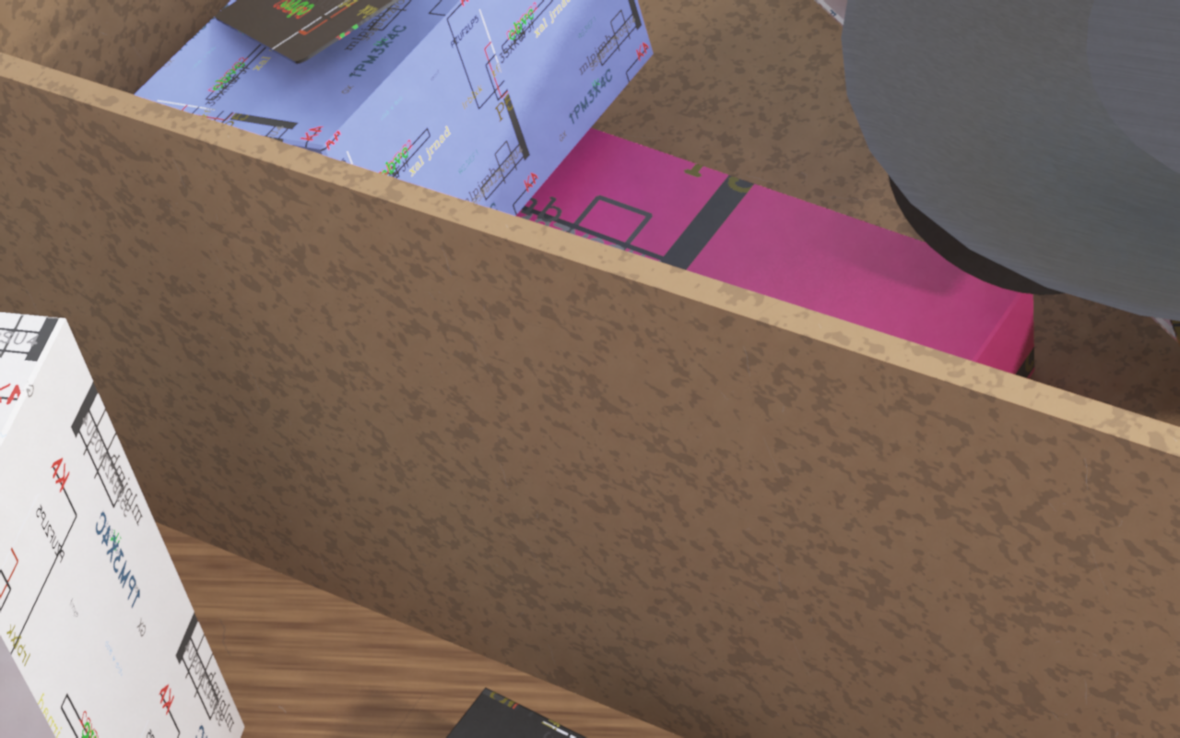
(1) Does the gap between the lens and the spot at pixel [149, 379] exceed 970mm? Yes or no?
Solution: No
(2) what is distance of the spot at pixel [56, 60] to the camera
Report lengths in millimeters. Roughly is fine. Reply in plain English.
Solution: The picture puts the spot at pixel [56, 60] at a depth of 716mm.
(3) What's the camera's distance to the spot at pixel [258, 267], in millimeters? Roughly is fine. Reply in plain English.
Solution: In this image, the depth of the spot at pixel [258, 267] is roughly 571mm.
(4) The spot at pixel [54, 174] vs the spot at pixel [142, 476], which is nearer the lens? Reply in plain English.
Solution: Weighing the spot at pixel [54, 174] against the spot at pixel [142, 476] for camera distance, the nearer is the spot at pixel [54, 174].
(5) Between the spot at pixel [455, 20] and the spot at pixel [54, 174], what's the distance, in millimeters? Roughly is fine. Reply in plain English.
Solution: The distance separating the spot at pixel [455, 20] and the spot at pixel [54, 174] is roughly 116mm.
